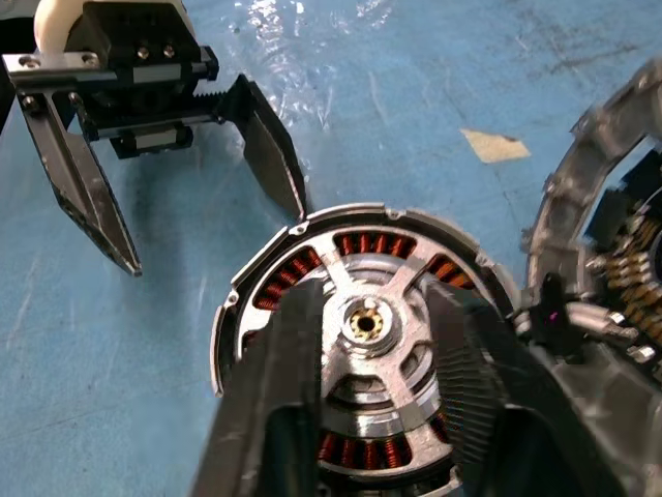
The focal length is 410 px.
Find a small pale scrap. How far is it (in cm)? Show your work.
Pixel: (492, 149)
Edges: (470, 145), (530, 154)
Apparent size = √((530 - 470)² + (154 - 145)²) = 61 px
True size ≈ 2.8 cm
Depth = focal length × true size / apparent size = 410 × 2.8 / 61 = 18.8 cm
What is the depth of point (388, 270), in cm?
13.4
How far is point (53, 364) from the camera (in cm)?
16.0
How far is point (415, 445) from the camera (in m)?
0.101
